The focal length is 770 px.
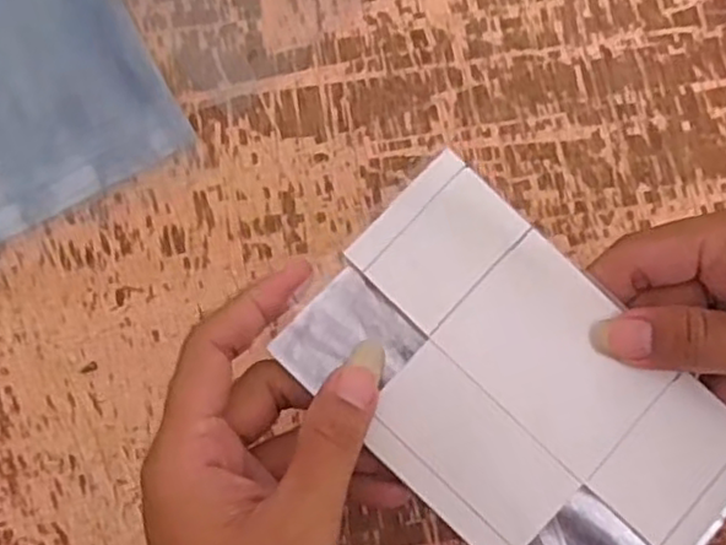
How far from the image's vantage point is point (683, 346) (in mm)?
269

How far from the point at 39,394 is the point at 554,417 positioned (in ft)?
0.821

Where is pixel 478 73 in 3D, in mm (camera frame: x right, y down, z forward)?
(63, -108, 424)

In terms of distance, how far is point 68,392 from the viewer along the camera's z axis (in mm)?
378

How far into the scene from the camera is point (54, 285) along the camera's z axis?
399mm

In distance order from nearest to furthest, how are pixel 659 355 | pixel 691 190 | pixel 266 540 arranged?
1. pixel 266 540
2. pixel 659 355
3. pixel 691 190

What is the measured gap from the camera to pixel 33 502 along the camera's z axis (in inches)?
14.19

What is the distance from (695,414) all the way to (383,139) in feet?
0.702

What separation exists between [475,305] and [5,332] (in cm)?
24.6

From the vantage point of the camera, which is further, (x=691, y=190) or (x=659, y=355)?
(x=691, y=190)

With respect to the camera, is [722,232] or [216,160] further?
[216,160]

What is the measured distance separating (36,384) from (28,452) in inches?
1.30

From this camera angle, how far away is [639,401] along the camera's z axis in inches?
11.20

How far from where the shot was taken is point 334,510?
0.254 meters

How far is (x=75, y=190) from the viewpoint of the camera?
41.6 cm

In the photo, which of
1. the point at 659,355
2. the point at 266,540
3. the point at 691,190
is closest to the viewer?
the point at 266,540

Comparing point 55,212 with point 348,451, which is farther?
point 55,212

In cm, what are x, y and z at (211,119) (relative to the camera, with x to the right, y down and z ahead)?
(-8.2, -8.2, 42.5)

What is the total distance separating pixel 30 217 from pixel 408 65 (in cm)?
21.9

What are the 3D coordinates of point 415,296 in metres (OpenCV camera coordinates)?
(0.020, 0.009, 0.290)

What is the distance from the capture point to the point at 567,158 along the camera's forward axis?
1.318 feet

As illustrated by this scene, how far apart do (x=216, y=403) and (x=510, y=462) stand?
110mm

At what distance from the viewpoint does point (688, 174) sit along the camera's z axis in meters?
0.393
